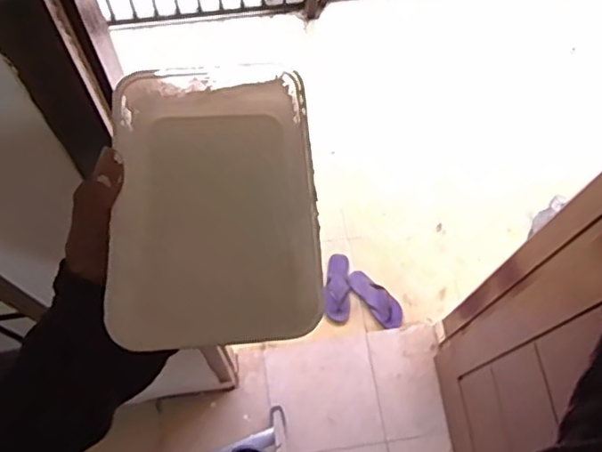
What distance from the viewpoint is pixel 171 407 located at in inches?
86.34

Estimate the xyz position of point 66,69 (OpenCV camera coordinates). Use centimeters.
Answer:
(-19.1, -12.7, 50.1)

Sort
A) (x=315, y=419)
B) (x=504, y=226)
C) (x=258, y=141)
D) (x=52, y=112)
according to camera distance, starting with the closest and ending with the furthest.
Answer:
(x=258, y=141) < (x=52, y=112) < (x=315, y=419) < (x=504, y=226)

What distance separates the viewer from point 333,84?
280.7 centimetres

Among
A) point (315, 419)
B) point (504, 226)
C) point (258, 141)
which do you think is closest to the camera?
point (258, 141)

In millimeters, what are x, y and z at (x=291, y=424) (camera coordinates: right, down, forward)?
(-34, 721, 2230)

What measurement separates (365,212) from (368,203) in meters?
0.04

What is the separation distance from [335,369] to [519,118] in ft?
4.63

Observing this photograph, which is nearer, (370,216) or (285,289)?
(285,289)

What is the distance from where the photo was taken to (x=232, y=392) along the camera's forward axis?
88.86 inches

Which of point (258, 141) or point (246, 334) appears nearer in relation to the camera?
point (246, 334)

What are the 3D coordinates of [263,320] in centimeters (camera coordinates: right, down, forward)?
(-2.0, 5.0, 32.7)

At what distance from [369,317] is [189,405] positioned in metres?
0.74

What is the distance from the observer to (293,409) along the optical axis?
225.0 cm

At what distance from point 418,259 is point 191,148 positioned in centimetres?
218.0

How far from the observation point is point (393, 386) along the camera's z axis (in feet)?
7.45

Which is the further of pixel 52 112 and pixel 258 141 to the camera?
pixel 52 112

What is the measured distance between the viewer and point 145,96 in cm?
38.2

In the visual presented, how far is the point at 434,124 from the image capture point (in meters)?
2.81

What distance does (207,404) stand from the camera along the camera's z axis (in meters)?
2.23

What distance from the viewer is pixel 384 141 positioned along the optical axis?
2728mm

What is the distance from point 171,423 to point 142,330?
201.2cm

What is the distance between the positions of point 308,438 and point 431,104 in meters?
1.58
